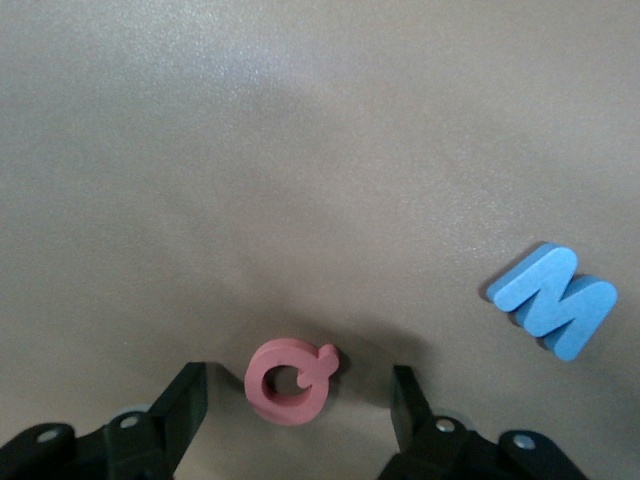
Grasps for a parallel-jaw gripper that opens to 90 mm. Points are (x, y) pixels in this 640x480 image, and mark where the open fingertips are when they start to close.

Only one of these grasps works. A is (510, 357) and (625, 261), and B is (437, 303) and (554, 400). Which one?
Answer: A

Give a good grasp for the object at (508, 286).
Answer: [[489, 245], [610, 345]]

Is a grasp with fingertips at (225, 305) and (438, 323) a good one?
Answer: No

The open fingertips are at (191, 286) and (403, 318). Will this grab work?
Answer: No

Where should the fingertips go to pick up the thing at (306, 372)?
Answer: [[220, 362], [359, 394]]

